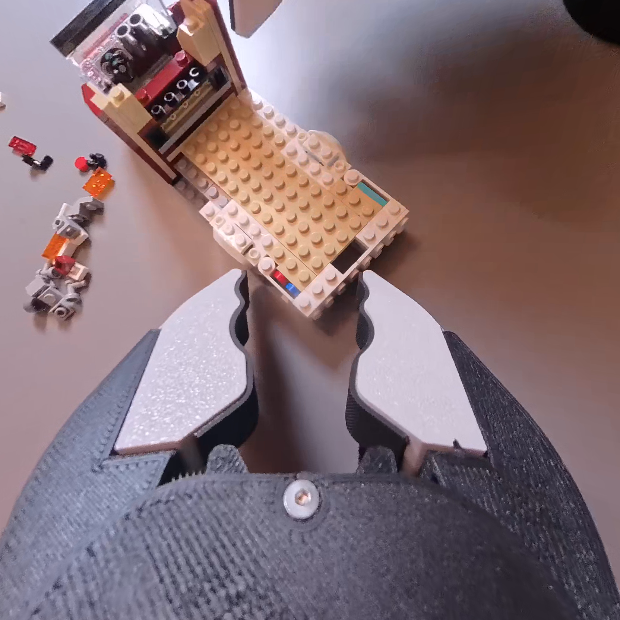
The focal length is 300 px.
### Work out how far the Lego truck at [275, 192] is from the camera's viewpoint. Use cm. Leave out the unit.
13.8

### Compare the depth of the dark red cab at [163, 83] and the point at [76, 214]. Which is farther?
point at [76, 214]

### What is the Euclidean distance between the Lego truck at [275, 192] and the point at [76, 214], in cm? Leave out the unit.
11.8

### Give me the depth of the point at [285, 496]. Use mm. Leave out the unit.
52

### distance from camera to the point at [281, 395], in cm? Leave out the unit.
14.5

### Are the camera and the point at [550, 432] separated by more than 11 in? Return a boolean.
false

